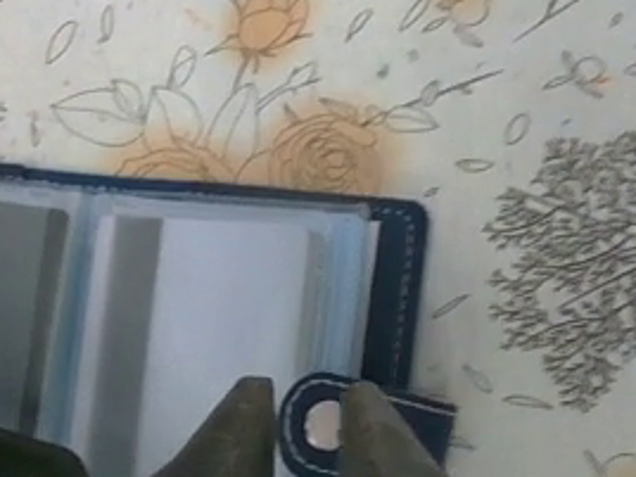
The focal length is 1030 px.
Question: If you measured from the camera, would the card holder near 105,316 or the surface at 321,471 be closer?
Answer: surface at 321,471

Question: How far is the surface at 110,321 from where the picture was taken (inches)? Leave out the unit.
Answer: 9.3

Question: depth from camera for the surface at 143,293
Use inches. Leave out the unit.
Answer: 9.2

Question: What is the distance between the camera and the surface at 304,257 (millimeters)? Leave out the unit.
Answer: 225

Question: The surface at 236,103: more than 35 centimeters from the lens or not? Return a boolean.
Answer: False

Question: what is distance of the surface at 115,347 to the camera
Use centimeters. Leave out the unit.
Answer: 23.4

